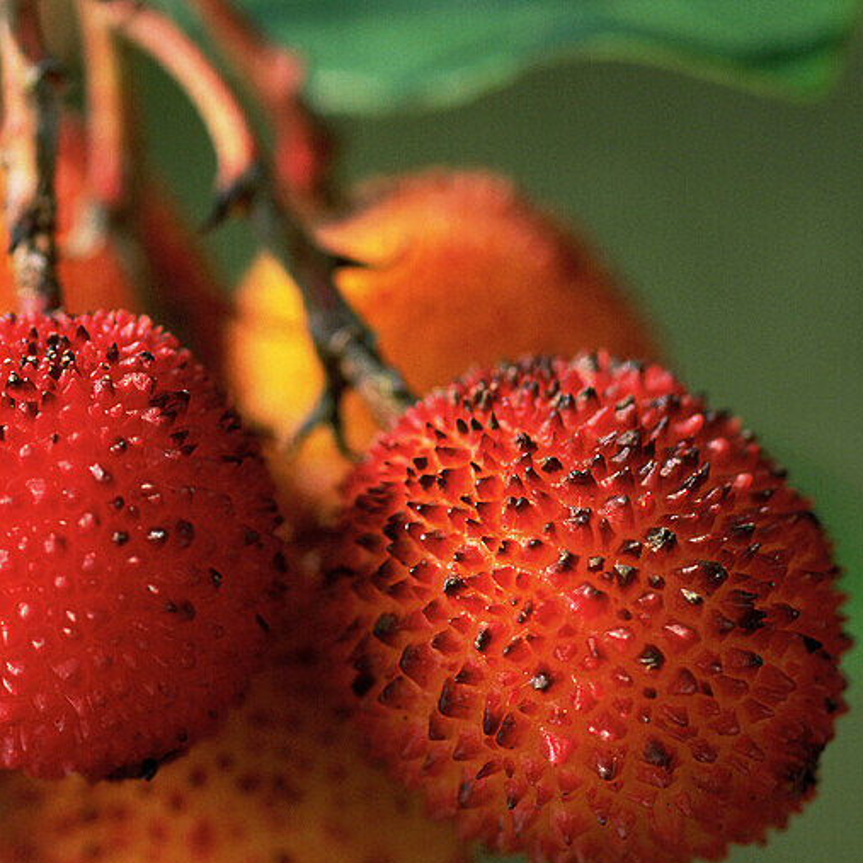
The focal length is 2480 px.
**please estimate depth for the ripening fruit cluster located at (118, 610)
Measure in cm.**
It's about 9.0 centimeters away.

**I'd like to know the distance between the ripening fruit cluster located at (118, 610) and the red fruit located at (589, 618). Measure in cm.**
Around 1.7 centimeters, point to point.

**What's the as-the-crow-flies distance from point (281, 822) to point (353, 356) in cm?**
Somewhere around 2.1 centimeters.

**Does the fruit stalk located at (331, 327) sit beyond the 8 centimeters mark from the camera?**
yes

